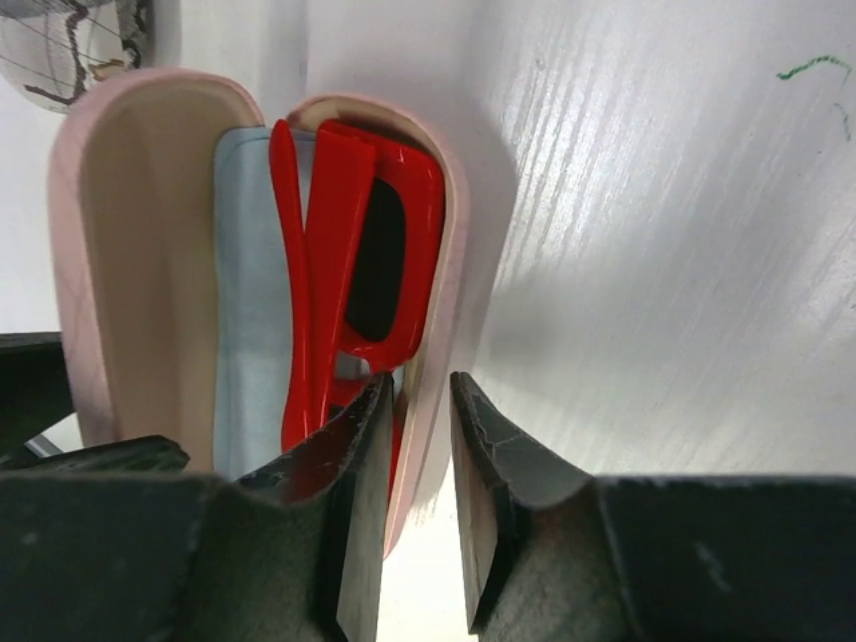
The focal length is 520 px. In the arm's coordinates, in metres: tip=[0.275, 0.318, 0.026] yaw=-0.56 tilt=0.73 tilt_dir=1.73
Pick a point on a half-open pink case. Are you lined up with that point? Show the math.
Half-open pink case: at (131, 161)
Where the gripper would land if lowered straight down: (421, 381)
Error right in the picture: about -0.041 m
Error up in the picture: about 0.063 m
Picture right, in the arm's axes = (cos(yaw), sin(yaw)) = (cos(-0.56), sin(-0.56)) = (0.847, -0.531)
Picture up, in the arm's axes = (-sin(yaw), cos(yaw)) = (0.531, 0.847)
Move = error right * picture right + error up * picture up = -0.041 * (0.847, -0.531) + 0.063 * (0.531, 0.847) = (-0.001, 0.075) m
Target = tip + move = (0.275, 0.318) + (-0.001, 0.075) = (0.274, 0.393) m
Distance to move = sqrt((-0.001)^2 + 0.075^2) = 0.075 m
Lined up (within 0.02 m)? 0.075 >= 0.02, so no
